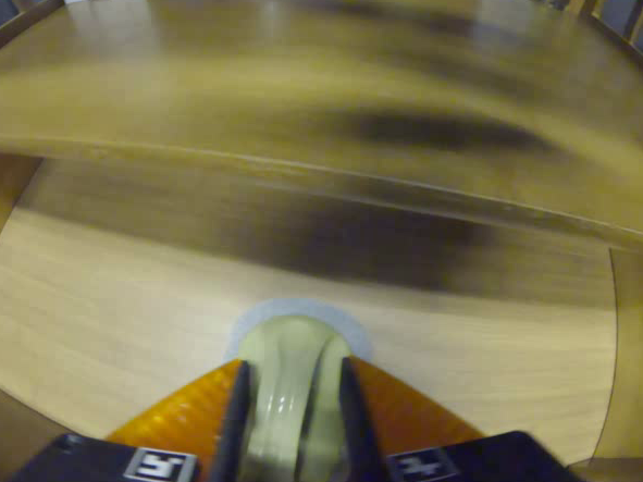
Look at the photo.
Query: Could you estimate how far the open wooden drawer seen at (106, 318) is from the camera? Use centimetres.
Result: Somewhere near 17.0 centimeters.
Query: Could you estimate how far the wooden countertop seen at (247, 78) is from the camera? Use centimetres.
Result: Somewhere near 10.5 centimeters.
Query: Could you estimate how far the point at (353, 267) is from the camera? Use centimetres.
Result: Somewhere near 19.4 centimeters.
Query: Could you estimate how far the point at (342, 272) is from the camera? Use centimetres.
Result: Somewhere near 19.2 centimeters.
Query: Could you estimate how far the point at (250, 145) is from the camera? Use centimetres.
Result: Somewhere near 9.1 centimeters.
